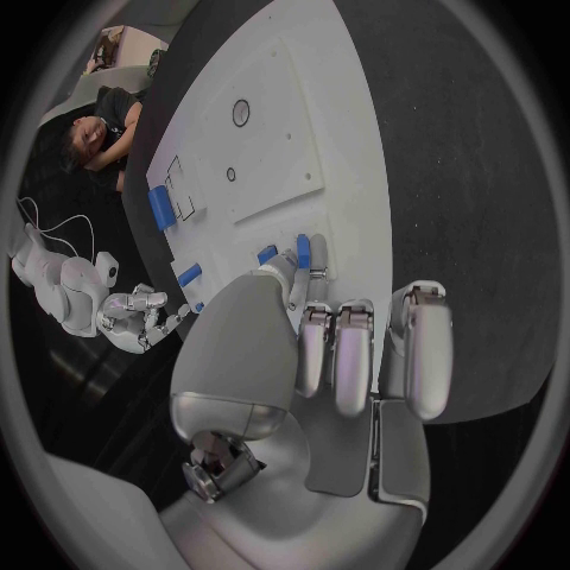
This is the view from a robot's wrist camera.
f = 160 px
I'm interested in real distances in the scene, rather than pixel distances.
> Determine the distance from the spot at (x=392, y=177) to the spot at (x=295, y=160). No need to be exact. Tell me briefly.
It comes to 0.08 m.
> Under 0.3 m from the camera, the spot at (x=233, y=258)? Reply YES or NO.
YES
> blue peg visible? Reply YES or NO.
YES
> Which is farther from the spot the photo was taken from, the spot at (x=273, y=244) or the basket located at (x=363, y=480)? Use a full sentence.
I'd need a view that shows the basket, and this one doesn't.
